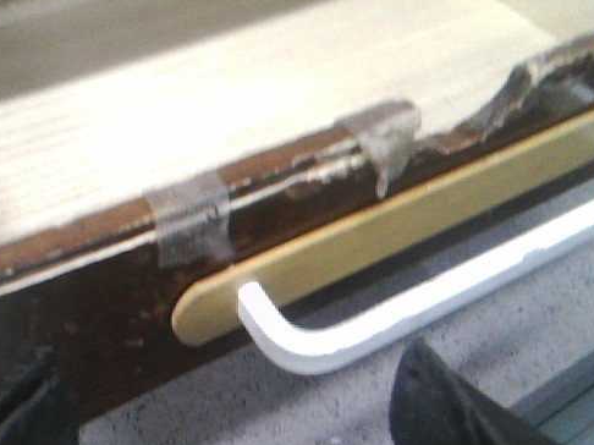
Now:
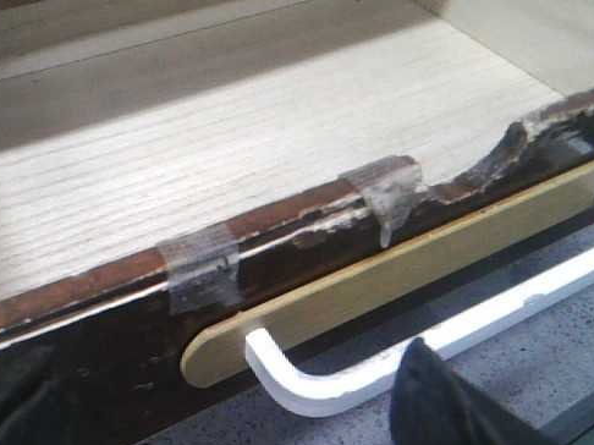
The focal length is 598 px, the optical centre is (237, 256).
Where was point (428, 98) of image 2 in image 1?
[429, 48]
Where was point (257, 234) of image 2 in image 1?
[248, 182]
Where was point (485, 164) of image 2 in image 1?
[487, 110]
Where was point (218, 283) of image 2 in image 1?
[208, 234]
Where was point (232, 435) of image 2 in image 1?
[228, 394]
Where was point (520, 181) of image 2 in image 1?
[521, 129]
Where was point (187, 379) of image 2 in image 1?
[178, 336]
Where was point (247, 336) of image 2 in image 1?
[239, 291]
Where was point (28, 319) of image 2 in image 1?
[10, 270]
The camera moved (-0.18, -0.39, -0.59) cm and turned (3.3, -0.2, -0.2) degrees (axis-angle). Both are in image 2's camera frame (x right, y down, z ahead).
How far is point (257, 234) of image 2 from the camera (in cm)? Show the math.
Match in image 1: (248, 182)
Lens distortion: small
Corrected for the turn = (248, 182) rotated by (-3.3, 0.2, 0.2) degrees = (250, 217)
Parallax in y = 217 - 234 = -17 px
Pixels from centre = 217 - 256 = -39 px
Depth = (focal length * move down - pixels from centre * move ahead) / parallax = (598 * (-0.39) - (-39) * (-0.59)) / (-17) = (-233.22 - 23.01) / (-17) = -256.23 / (-17) = 15.1 cm
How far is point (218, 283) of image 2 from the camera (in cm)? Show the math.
Match in image 1: (208, 234)
Lens distortion: small
Corrected for the turn = (208, 234) rotated by (-3.3, 0.2, 0.2) degrees = (210, 268)
Parallax in y = 268 - 283 = -15 px
Pixels from centre = 268 - 256 = 12 px
Depth = (focal length * move down - pixels from centre * move ahead) / parallax = (598 * (-0.39) - 12 * (-0.59)) / (-15) = (-233.22 - (-7.08)) / (-15) = -226.14 / (-15) = 15.1 cm
